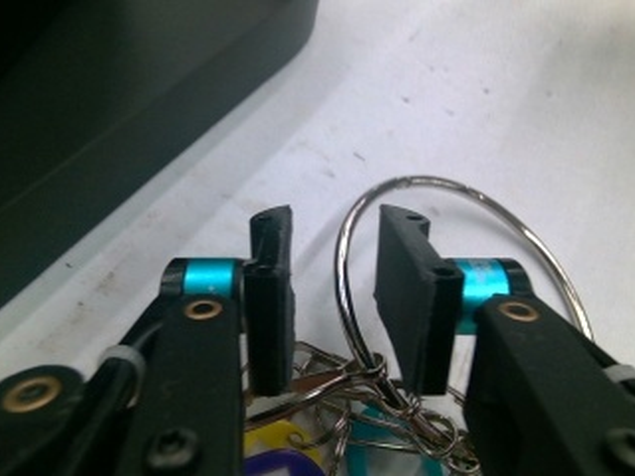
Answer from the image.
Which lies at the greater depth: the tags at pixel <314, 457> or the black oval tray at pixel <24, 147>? the black oval tray
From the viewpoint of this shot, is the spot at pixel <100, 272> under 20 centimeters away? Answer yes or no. yes
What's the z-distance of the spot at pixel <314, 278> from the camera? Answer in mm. 130 millimeters
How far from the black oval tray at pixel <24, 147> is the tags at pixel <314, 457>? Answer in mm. 127 millimeters
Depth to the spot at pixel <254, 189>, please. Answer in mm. 142 millimeters
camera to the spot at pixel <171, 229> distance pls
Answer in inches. 5.0 inches
